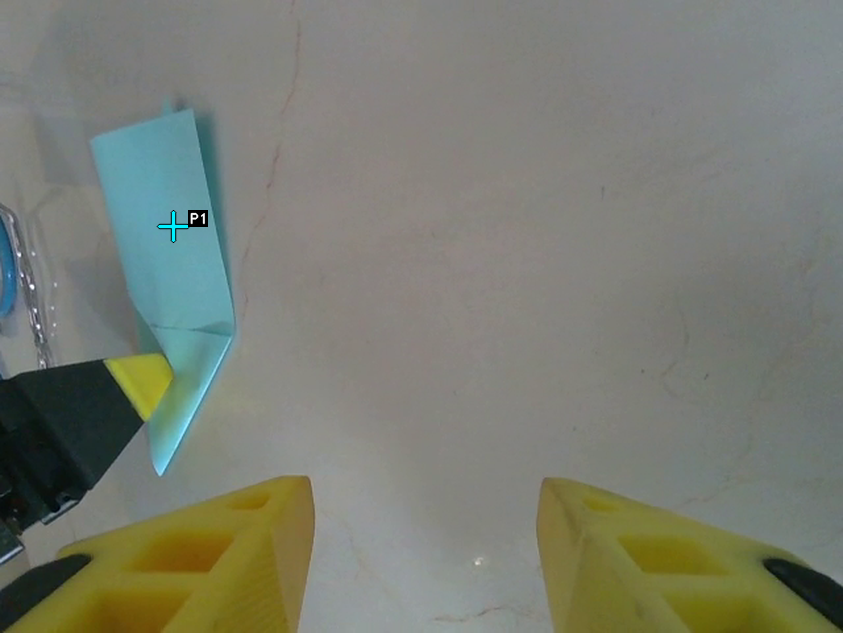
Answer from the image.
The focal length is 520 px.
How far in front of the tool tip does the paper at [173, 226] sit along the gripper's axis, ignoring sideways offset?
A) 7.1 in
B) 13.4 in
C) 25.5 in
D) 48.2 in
A) 7.1 in

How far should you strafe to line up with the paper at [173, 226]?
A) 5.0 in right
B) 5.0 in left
B) 5.0 in left

